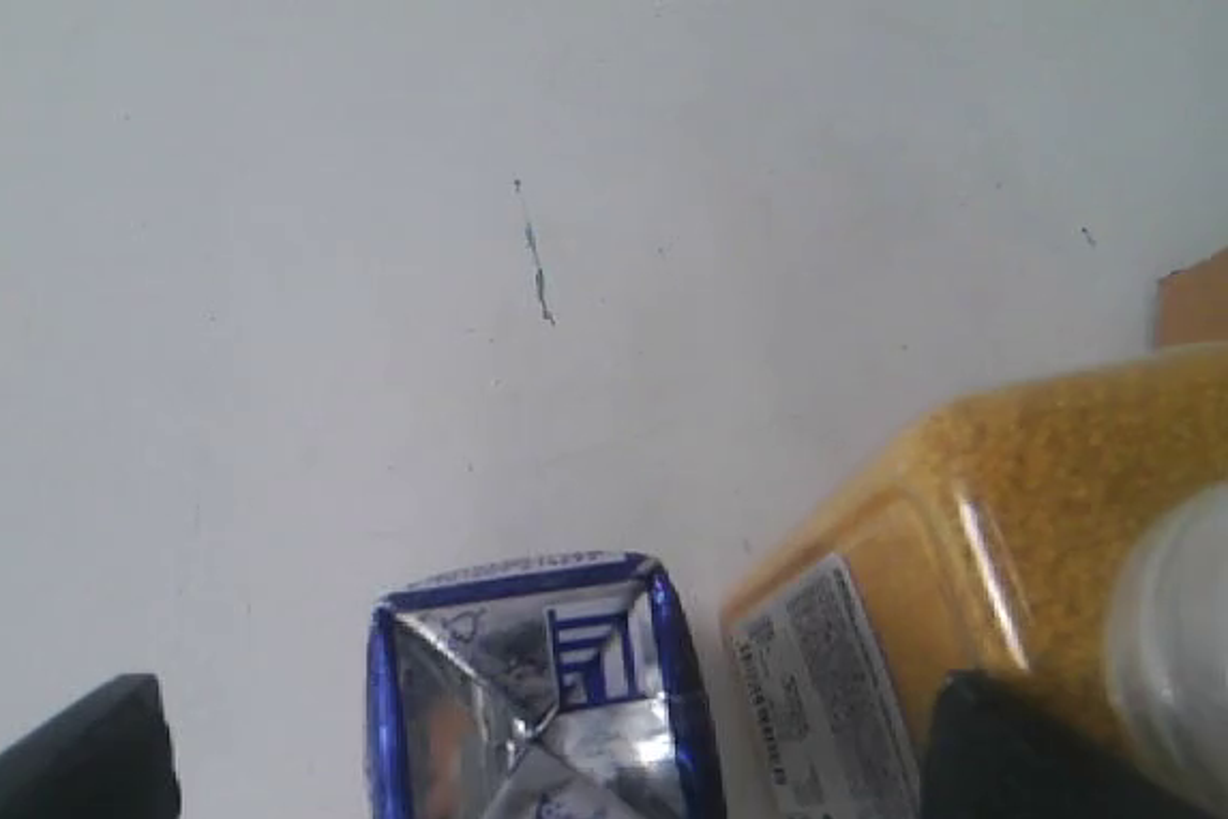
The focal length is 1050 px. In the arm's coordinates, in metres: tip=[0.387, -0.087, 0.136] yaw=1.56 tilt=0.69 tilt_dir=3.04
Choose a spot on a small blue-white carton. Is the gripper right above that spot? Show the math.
Small blue-white carton: at (543, 740)
Going straight down, the gripper lands at: (537, 762)
Gap right in the image ~ 0.001 m
Gap up in the image ~ 0.003 m
Image right, in the arm's axes = (cos(yaw), sin(yaw)) = (cos(1.56), sin(1.56)) = (0.011, 1.000)
Image up, in the arm's axes = (-sin(yaw), cos(yaw)) = (-1.000, 0.011)
Move = gap right * image right + gap up * image up = 0.001 * (0.011, 1.000) + 0.003 * (-1.000, 0.011) = (-0.003, 0.001) m
Goal = tip + move = (0.387, -0.087) + (-0.003, 0.001) = (0.384, -0.086) m
Distance to move = sqrt((-0.003)**2 + 0.001**2) = 0.003 m
Lined up (within 0.02 m)? 0.003 < 0.02, so yes
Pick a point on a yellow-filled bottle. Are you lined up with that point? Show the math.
Yellow-filled bottle: at (929, 646)
Going straight down, the gripper lands at: (537, 762)
Gap right in the image ~ 0.045 m
Gap up in the image ~ 0.012 m
Image right, in the arm's axes = (cos(yaw), sin(yaw)) = (cos(1.56), sin(1.56)) = (0.011, 1.000)
Image up, in the arm's axes = (-sin(yaw), cos(yaw)) = (-1.000, 0.011)
Move = gap right * image right + gap up * image up = 0.045 * (0.011, 1.000) + 0.012 * (-1.000, 0.011) = (-0.012, 0.045) m
Goal = tip + move = (0.387, -0.087) + (-0.012, 0.045) = (0.375, -0.042) m
Distance to move = sqrt((-0.012)**2 + 0.045**2) = 0.047 m
Lined up (within 0.02 m)? 0.047 >= 0.02, so no
